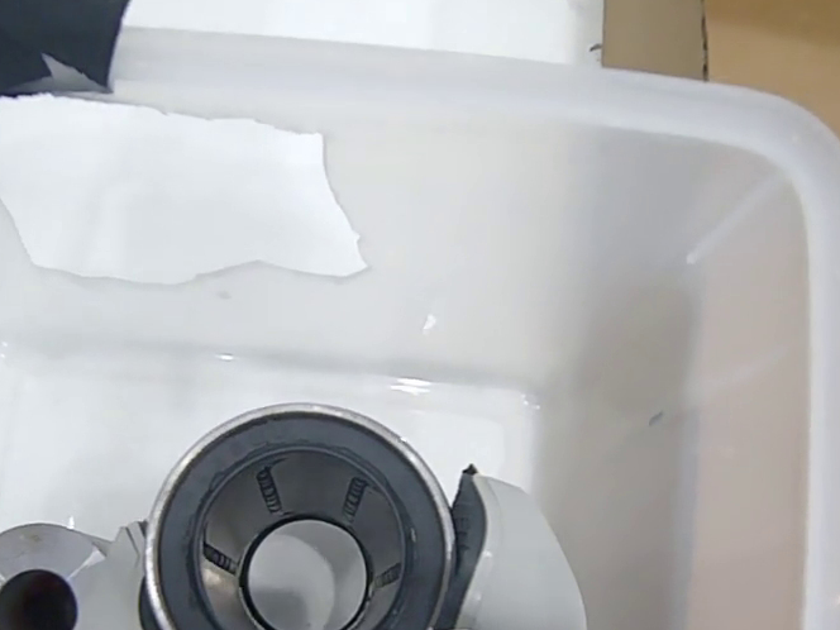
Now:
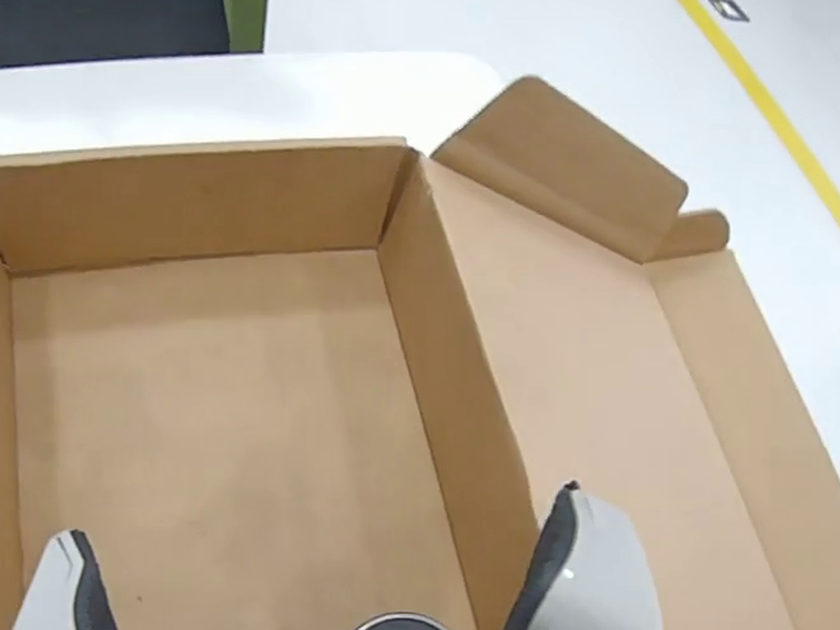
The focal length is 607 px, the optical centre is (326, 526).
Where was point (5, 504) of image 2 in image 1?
hidden
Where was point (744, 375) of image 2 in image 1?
out of view
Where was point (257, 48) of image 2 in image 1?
out of view
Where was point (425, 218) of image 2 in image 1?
out of view
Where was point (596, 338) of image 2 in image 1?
out of view
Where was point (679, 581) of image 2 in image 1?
out of view
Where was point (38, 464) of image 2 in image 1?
hidden
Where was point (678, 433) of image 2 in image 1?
out of view
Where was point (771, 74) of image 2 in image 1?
out of view
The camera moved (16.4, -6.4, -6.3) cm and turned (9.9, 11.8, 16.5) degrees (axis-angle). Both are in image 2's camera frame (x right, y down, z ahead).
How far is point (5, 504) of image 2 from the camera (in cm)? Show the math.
In image 1: hidden, so can't triangulate
Depth by eye ≈ 25.9 cm
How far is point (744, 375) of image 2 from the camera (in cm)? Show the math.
In image 1: out of view, so can't triangulate
Depth by eye ≈ 37.2 cm
